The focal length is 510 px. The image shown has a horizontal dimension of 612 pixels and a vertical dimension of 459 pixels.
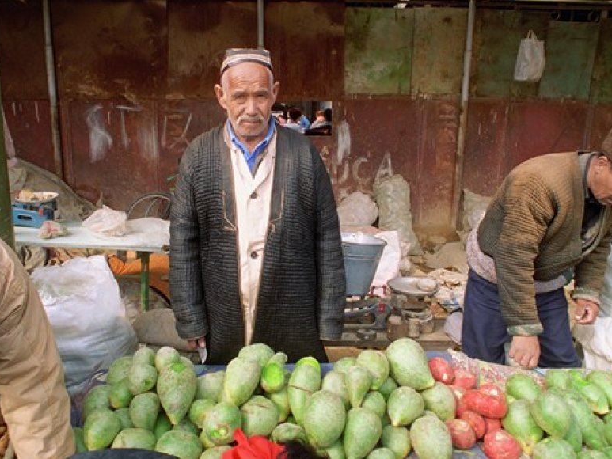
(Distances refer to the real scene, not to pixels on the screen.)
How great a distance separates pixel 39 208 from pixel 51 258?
1326mm

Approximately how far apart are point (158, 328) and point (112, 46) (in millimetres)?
3923

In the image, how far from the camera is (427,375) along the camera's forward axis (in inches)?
68.2

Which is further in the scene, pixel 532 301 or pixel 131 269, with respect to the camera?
pixel 131 269

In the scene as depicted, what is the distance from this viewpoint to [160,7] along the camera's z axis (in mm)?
5770

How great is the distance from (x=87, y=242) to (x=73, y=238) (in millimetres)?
137

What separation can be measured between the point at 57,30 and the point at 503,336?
18.6 feet

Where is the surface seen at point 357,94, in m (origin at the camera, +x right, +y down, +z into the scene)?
(0.63, -1.66, 6.34)

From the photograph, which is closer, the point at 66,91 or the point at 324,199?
the point at 324,199

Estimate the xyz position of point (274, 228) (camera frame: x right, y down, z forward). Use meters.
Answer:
(-0.14, 0.00, 2.17)

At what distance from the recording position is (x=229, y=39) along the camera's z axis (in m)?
5.92

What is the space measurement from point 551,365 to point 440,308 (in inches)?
91.5

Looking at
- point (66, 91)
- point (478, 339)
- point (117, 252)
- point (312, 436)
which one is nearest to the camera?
point (312, 436)

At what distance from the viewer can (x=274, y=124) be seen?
89.5 inches

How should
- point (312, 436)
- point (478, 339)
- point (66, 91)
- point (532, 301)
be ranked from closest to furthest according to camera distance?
point (312, 436) < point (532, 301) < point (478, 339) < point (66, 91)

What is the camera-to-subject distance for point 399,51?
6.27m

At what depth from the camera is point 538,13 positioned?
20.5ft

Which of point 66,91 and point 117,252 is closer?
point 117,252

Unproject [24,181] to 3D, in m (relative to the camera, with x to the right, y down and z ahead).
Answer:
(-3.17, -0.54, 5.59)

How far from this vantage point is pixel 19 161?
586 centimetres

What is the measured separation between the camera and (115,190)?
6.24m

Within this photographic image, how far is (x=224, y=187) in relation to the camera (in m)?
2.15

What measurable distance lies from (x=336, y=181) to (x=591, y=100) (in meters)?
3.38
